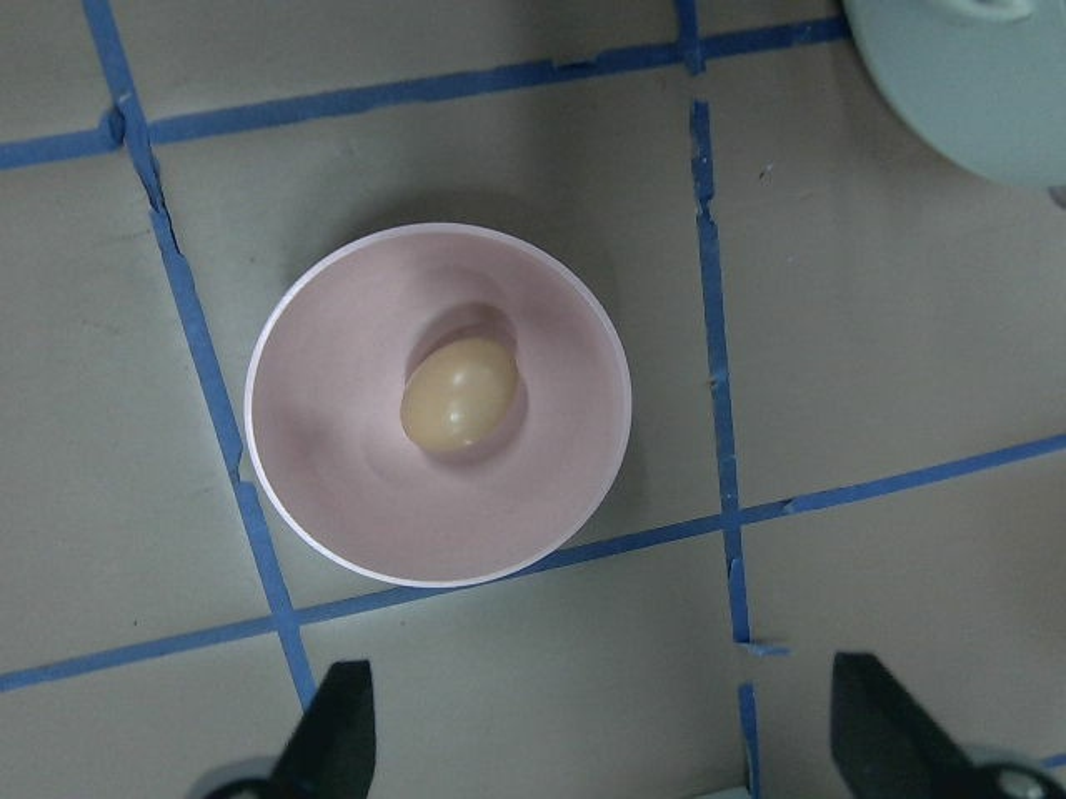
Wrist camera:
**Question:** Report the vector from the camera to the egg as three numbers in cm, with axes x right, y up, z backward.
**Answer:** (-3.3, 0.5, -32.8)

